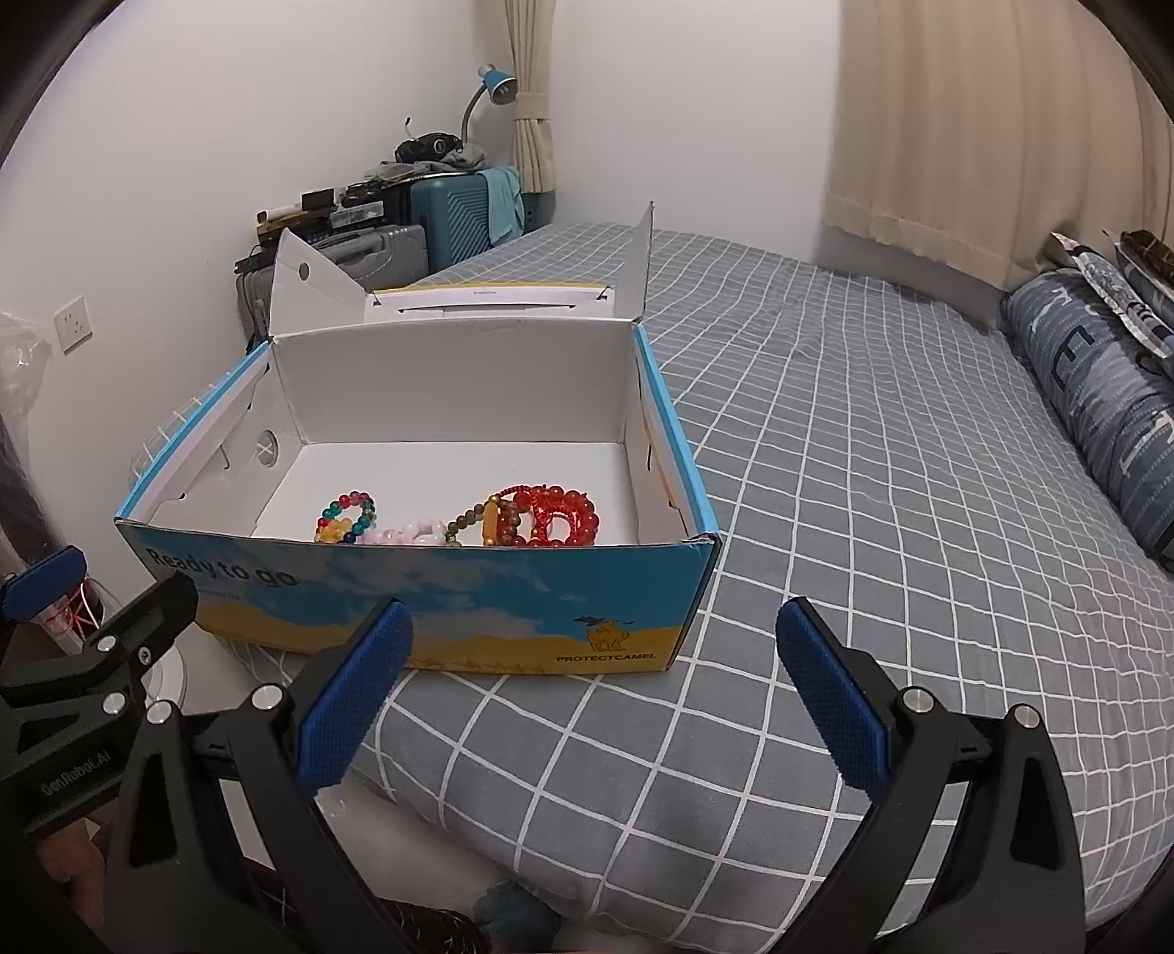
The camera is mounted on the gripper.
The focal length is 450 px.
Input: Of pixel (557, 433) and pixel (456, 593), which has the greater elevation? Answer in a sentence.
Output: Pixel (456, 593) is higher.
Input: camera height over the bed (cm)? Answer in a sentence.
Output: The camera is at 23.3 centimetres.
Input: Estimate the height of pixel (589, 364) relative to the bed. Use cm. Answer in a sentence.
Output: It's 8.5 centimetres up.
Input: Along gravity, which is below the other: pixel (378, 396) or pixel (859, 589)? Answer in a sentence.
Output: Pixel (859, 589) is lower.
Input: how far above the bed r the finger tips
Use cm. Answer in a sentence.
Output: The tips are 12.6 centimetres up.
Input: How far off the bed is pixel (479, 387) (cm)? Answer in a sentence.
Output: It's 6.4 centimetres up.
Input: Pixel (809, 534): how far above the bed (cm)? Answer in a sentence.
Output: Its height is 0.0 centimetres.
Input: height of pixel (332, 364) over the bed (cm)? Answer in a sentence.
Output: It's 9.5 centimetres up.
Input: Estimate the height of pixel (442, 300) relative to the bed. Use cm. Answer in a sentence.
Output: It's 8.1 centimetres up.
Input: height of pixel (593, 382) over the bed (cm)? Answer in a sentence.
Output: It's 6.7 centimetres up.
